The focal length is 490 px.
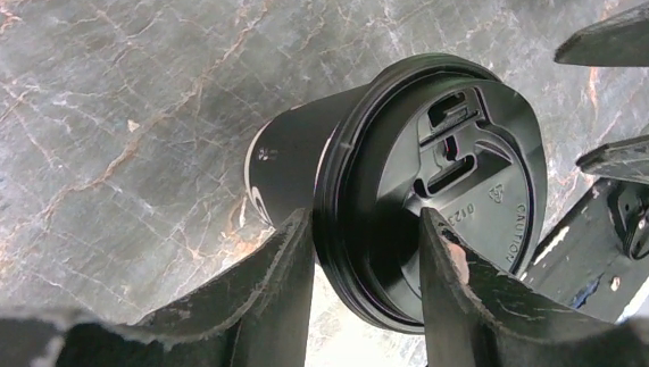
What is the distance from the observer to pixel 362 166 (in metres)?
0.133

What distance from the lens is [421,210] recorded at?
13.7 centimetres

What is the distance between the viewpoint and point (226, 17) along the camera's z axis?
9.02 inches

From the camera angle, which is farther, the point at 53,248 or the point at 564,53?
the point at 53,248

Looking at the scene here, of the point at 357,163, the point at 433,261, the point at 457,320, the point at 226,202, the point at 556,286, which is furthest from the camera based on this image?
the point at 556,286

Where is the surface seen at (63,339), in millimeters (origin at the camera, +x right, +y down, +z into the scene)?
(-17, 10, 35)

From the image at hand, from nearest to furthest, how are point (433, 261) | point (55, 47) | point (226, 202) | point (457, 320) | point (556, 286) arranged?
point (457, 320), point (433, 261), point (55, 47), point (226, 202), point (556, 286)

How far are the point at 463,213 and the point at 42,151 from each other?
16.3 centimetres

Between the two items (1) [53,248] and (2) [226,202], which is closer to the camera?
(1) [53,248]

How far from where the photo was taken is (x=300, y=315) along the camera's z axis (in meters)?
0.113

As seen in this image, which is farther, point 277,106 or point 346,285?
point 277,106

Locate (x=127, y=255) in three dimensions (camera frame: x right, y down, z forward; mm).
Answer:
(-83, 30, 221)

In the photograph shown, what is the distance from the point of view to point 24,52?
0.195 metres

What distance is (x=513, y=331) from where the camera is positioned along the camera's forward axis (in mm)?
60

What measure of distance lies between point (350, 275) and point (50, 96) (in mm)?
144

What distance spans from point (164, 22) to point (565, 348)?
215 mm

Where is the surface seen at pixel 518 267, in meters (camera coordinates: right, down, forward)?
(0.070, 0.030, 0.172)

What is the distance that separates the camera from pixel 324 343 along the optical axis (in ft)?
0.891

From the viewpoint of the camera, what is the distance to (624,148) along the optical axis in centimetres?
13.0

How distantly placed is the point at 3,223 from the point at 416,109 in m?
0.165

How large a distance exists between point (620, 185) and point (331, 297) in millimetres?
276

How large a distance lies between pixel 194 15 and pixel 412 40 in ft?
0.403

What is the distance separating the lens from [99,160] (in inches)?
8.33
